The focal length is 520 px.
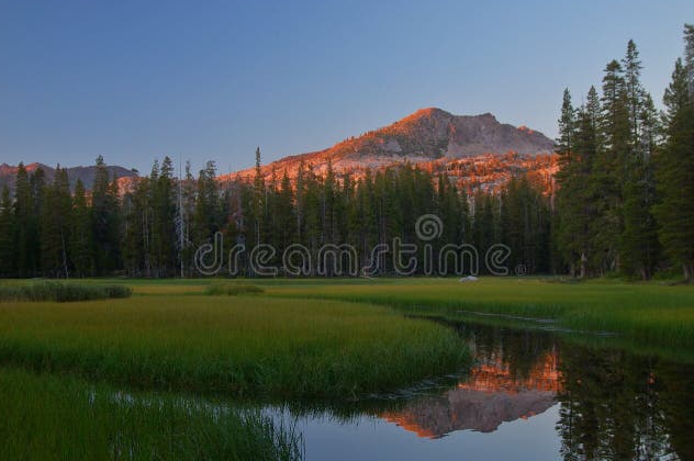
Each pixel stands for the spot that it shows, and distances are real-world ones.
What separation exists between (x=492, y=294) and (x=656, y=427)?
26.1 metres

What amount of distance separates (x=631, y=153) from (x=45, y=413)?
55.5 meters

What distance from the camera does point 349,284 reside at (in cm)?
5653

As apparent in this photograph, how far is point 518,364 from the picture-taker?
55.2ft

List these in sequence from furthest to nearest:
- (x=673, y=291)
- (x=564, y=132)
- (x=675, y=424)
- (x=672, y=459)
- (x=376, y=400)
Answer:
1. (x=564, y=132)
2. (x=673, y=291)
3. (x=376, y=400)
4. (x=675, y=424)
5. (x=672, y=459)

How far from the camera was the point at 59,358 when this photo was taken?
46.1 feet

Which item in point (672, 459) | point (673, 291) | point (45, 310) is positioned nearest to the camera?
point (672, 459)

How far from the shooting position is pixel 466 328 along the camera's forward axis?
1008 inches

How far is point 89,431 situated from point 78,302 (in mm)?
26078

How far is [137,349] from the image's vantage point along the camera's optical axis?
14.1 m

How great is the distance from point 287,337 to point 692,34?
50184 millimetres

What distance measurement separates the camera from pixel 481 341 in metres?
21.7

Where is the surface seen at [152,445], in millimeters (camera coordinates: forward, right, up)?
(6681, -2502, -2764)

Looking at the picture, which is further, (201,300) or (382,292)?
(382,292)

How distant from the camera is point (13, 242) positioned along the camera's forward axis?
2972 inches

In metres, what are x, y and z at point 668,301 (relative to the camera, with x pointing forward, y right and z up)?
(25.29, 15.93, -3.52)

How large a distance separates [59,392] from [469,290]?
1365 inches

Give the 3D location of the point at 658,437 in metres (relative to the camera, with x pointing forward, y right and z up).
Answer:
(9.60, 5.90, -3.93)

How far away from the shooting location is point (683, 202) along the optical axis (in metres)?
39.0

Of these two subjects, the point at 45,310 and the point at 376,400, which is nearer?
the point at 376,400

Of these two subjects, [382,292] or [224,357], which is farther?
[382,292]

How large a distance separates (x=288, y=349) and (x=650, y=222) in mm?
42486

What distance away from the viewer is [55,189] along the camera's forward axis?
7979 centimetres
